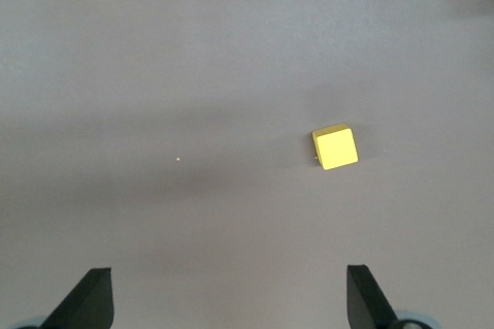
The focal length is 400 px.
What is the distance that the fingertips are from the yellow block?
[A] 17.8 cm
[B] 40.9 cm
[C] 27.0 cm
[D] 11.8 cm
[B] 40.9 cm

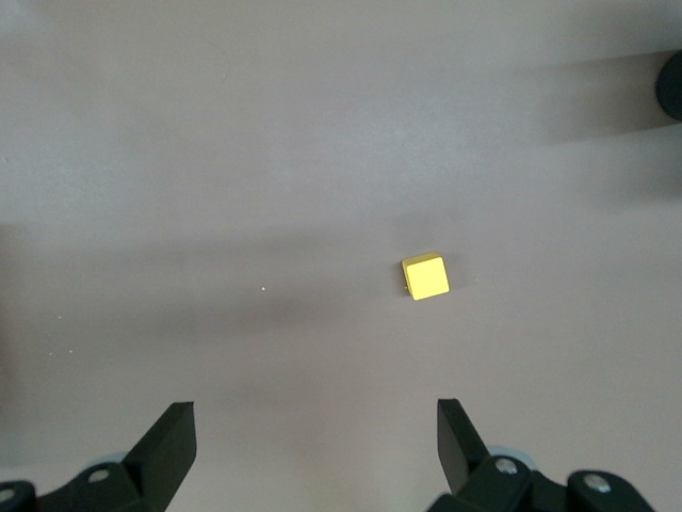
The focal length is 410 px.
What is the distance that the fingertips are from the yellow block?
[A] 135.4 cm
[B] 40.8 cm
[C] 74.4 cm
[B] 40.8 cm

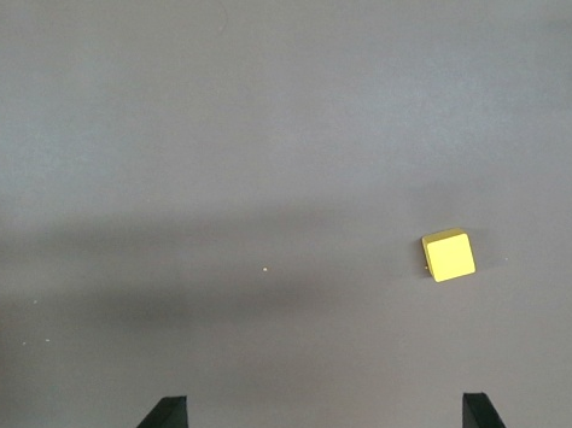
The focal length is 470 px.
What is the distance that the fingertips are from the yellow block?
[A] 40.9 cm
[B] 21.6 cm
[A] 40.9 cm

